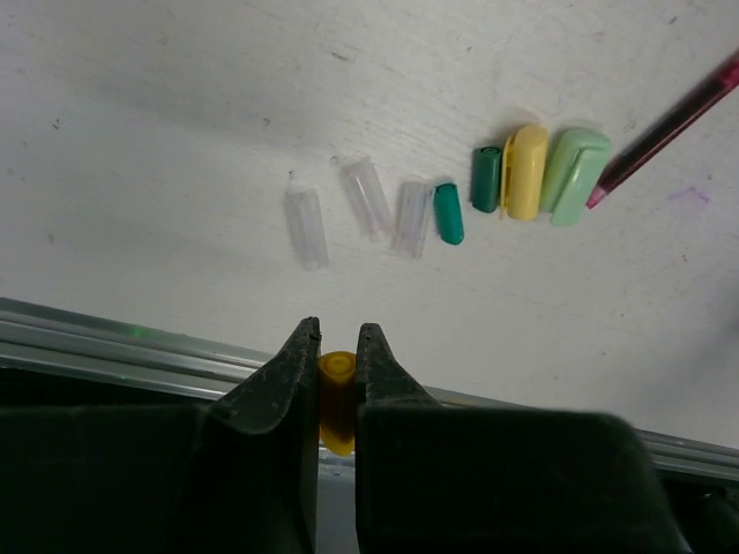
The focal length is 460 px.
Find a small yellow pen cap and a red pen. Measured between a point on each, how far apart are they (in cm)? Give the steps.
Small yellow pen cap: at (524, 152), depth ≈ 19.9 cm
Red pen: at (676, 120), depth ≈ 21.5 cm
Difference in the image plane ≈ 8.2 cm
Depth difference = 21.5 - 19.9 = 1.6 cm
Distance = sqrt(difference in the image plane^2 + depth difference^2) = sqrt(8.2^2 + 1.6^2) = 8.4 cm
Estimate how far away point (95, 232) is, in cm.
21.6
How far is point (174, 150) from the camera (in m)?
0.197
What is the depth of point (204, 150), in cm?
19.8
